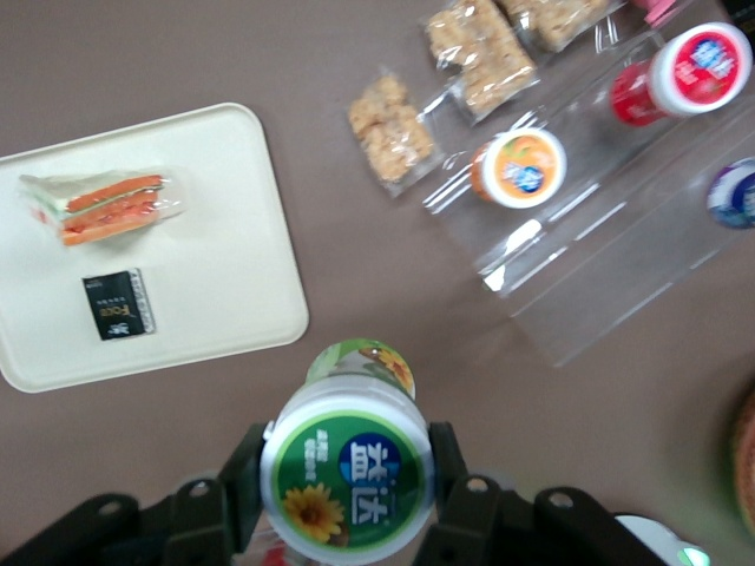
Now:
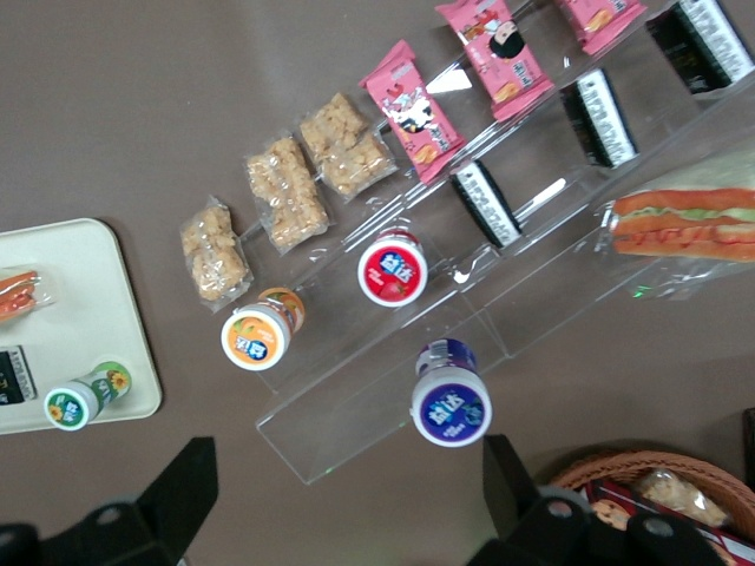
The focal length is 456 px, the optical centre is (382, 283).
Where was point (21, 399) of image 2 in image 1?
[142, 329]
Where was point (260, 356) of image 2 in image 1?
[532, 188]
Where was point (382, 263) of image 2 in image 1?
[694, 56]
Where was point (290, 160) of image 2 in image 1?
[491, 8]
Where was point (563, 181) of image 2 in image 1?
out of view
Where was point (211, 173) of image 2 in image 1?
[378, 44]
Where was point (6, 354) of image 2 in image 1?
[126, 274]
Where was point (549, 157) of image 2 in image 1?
out of view
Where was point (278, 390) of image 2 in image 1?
[447, 301]
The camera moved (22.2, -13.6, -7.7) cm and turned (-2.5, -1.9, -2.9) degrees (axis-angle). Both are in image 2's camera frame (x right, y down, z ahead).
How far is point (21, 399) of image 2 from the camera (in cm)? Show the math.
Same point in image 1: (142, 329)
Lens distortion: small
With the camera's turn undone = (142, 329) rotated by (2.5, 1.9, 2.9) degrees = (160, 297)
Parallax in x = 160 − 21 = 139 px
Pixels from centre = 160 − 382 = -222 px
Depth = (focal length × move right − pixels from centre × move ahead) / parallax = (456 × 22.2 − (-222) × (-7.7)) / 139 = (10123.2 − 1709.4) / 139 = 8413.8 / 139 = 60.5 cm
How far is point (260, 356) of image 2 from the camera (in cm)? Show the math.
Same point in image 1: (532, 188)
Lens distortion: small
With the camera's turn undone = (532, 188) rotated by (2.5, 1.9, 2.9) degrees = (556, 174)
Parallax in x = 556 − 260 = 296 px
Pixels from centre = 556 − 382 = 174 px
Depth = (focal length × move right − pixels from centre × move ahead) / parallax = (456 × 22.2 − 174 × (-7.7)) / 296 = (10123.2 − (-1339.8)) / 296 = 11463 / 296 = 38.7 cm
